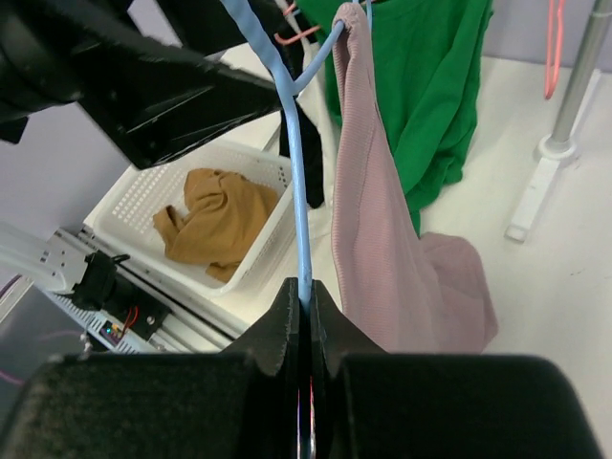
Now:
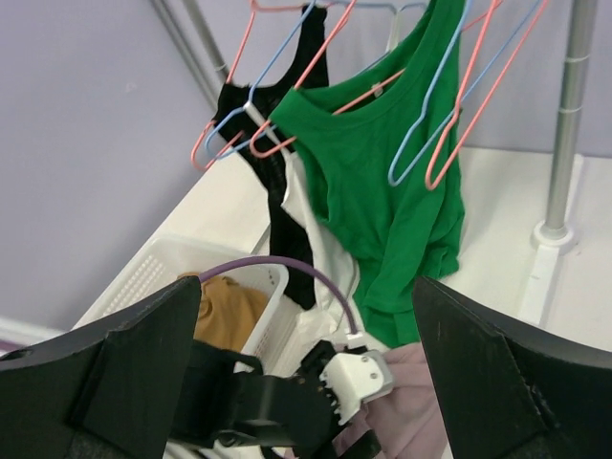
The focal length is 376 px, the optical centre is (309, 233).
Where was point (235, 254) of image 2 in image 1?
[248, 150]
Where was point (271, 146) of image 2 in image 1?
[291, 35]
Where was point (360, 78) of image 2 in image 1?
out of view
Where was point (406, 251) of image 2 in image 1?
[416, 156]
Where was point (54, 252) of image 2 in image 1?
[64, 141]
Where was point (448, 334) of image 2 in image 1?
on the gripper
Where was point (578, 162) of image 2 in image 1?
[595, 77]
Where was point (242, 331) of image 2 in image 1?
[254, 225]
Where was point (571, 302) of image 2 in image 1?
[561, 213]
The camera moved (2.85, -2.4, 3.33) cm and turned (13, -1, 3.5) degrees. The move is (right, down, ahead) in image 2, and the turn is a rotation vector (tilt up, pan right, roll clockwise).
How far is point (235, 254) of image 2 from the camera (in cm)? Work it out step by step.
Match in image 1: (248, 150)
Lens distortion: small
Corrected for the turn = (248, 150) rotated by (-13, 1, -3.5) degrees = (254, 240)
Disparity in x = 254 − 235 = 19 px
Pixels from centre = 254 − 309 = -55 px
Depth = (focal length × move right − pixels from centre × move ahead) ÷ disparity = (376 × 2.85 − (-55) × 3.33) ÷ 19 = (1071.6 − (-183.15)) ÷ 19 = 1254.75 ÷ 19 = 66.0 cm
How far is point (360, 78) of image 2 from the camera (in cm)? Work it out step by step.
Match in image 1: out of view, so can't triangulate
Depth by eye ≈ 48.6 cm
